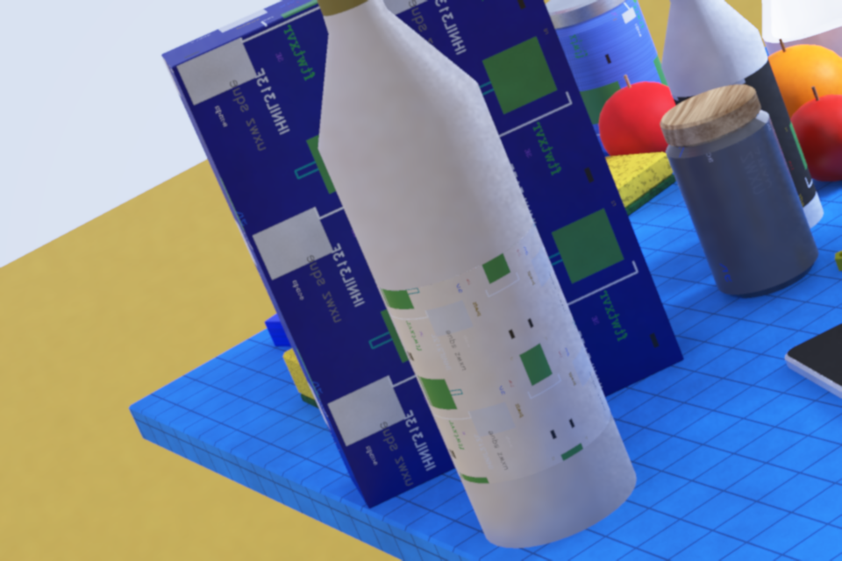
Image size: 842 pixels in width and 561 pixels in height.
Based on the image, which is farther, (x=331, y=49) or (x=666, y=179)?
(x=666, y=179)

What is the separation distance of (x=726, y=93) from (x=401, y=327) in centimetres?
32.1

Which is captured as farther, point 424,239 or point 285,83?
point 285,83

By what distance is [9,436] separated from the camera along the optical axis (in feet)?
14.733

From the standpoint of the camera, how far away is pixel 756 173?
134.5 cm

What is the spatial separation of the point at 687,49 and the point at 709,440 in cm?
31.1

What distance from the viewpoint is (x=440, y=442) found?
1306 mm

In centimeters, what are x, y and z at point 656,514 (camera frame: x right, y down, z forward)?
(12.1, 12.1, 115.1)

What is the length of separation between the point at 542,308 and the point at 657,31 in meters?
4.402

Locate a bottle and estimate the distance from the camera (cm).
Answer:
[467, 281], 112.4 cm

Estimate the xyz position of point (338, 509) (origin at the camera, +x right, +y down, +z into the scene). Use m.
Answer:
(-0.050, 0.138, 1.350)

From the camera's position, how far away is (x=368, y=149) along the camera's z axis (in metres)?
1.106

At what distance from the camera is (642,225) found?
1.589m

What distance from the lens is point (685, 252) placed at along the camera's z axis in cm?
150.3

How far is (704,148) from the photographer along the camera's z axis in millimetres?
1342

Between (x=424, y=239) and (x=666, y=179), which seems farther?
(x=666, y=179)

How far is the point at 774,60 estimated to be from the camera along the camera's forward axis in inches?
62.01

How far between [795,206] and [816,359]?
16.0cm
